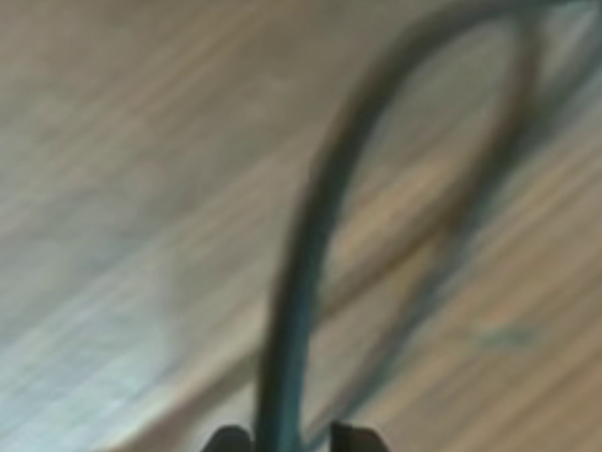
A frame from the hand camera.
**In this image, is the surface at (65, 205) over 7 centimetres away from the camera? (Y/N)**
Y

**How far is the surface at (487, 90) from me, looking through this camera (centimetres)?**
13.5

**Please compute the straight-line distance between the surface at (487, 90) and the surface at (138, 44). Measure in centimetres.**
5.4

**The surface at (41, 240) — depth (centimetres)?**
13.3

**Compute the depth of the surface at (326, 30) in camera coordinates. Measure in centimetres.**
12.5

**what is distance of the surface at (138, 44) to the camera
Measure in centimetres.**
12.1

